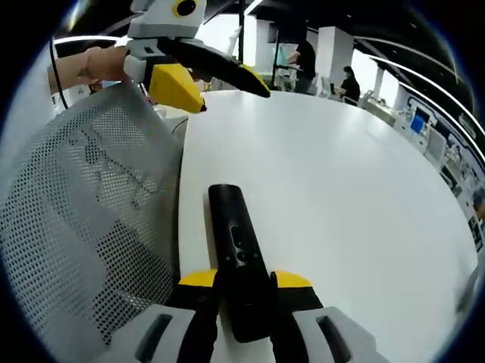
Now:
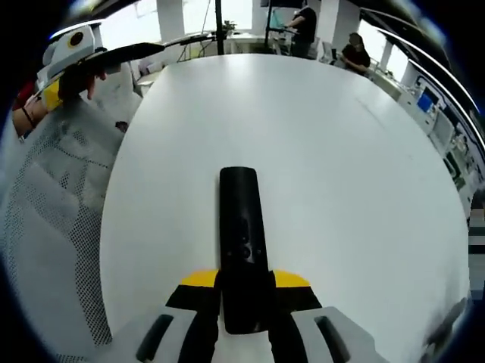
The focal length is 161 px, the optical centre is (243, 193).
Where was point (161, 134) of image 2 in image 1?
[233, 151]
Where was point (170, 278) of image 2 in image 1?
hidden
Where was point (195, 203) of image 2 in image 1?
[296, 210]
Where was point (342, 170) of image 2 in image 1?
[378, 186]
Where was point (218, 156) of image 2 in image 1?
[299, 174]
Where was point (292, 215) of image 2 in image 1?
[362, 216]
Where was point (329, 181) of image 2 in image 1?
[373, 194]
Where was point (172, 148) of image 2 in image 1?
[253, 165]
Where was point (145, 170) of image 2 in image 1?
[230, 181]
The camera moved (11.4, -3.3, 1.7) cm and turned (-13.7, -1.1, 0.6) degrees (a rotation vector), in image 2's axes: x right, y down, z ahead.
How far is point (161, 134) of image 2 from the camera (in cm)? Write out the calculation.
Same point in image 1: (233, 151)
Lens distortion: too large to triangulate
Estimated depth ≈ 21.3 cm
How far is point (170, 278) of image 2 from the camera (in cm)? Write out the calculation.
Same point in image 1: hidden, so can't triangulate
Estimated depth ≈ 12.0 cm
